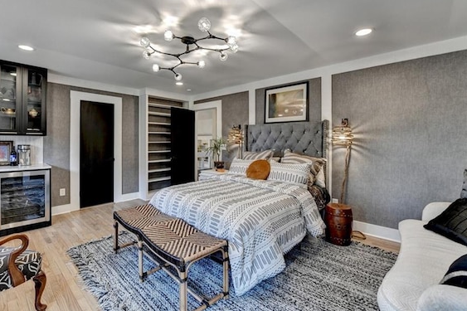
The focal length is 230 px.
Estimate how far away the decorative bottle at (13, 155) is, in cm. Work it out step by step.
Edge pixels: (13, 146), (13, 165)
Physical span ≈ 30.5 cm
Span in pixels = 165 − 146 = 19 px
Distance = focal length × physical span ÷ span in pixels = 230 × 30.5 ÷ 19 = 369.2 cm
